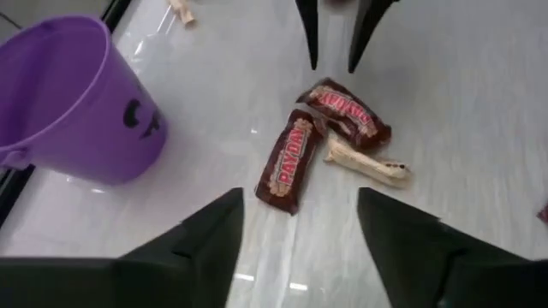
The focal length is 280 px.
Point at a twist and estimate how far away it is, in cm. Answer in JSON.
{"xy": [366, 164], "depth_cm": 23.3}
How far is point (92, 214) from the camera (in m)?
0.291
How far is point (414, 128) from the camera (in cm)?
25.8
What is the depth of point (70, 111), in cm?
19.8
